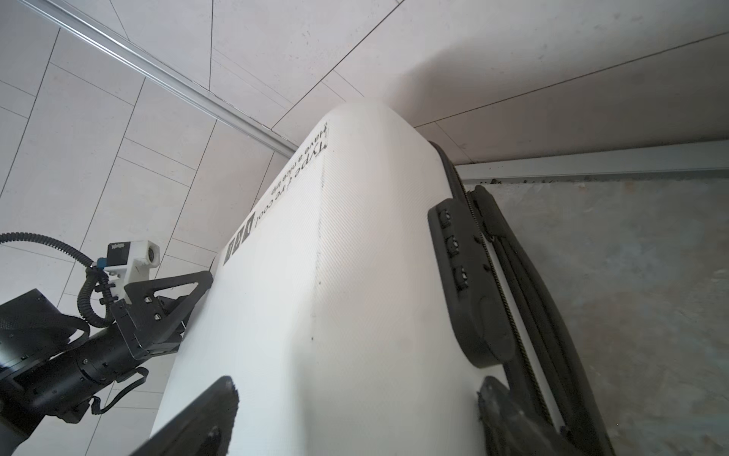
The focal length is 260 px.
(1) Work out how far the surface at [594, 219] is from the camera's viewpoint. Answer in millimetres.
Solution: 217
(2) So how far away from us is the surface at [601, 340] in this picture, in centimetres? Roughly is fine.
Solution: 19
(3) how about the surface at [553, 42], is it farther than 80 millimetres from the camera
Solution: Yep
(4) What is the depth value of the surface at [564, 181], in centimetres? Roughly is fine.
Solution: 25
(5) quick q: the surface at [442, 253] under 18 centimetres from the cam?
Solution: Yep
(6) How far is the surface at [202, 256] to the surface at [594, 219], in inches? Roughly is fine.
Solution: 27
